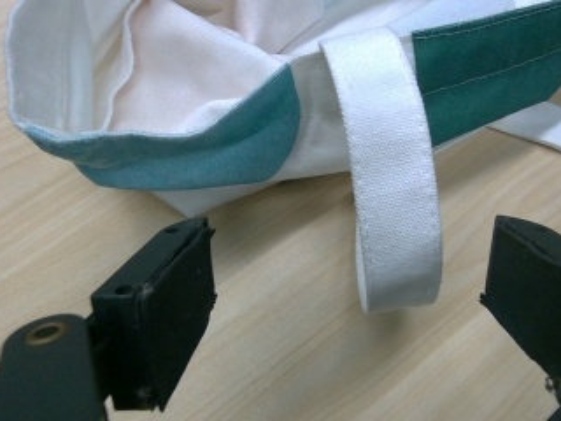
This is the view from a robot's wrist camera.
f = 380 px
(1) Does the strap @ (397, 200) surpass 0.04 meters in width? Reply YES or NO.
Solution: NO
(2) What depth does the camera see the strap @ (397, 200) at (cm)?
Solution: 10.3
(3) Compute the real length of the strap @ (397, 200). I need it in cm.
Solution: 8.5
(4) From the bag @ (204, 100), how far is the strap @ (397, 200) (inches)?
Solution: 4.6
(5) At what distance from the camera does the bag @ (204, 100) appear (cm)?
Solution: 17.7
